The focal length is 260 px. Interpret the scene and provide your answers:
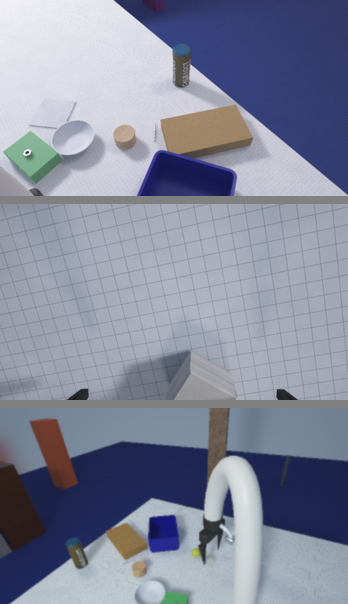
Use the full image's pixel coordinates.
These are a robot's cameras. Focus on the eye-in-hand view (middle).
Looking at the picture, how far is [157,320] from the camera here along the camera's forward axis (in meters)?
0.162

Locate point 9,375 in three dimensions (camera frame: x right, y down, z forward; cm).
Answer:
(-11.2, 5.0, 17.8)

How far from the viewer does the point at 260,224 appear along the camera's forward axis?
0.146 metres

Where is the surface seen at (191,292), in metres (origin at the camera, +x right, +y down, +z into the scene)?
(0.011, -0.006, 0.157)

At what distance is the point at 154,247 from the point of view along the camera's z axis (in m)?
0.153

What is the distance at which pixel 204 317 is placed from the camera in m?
0.159

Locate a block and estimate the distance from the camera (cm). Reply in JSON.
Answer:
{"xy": [200, 389], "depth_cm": 13.7}

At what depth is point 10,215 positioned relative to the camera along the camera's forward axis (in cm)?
15.6

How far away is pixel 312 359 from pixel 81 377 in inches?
5.82

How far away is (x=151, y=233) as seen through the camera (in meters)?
0.152

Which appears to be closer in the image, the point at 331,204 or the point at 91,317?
the point at 331,204

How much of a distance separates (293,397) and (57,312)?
0.143m

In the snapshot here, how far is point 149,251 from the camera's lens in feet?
0.505

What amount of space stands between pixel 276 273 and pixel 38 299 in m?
0.146

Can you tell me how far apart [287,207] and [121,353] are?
5.14 inches

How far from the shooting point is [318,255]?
14.7 cm
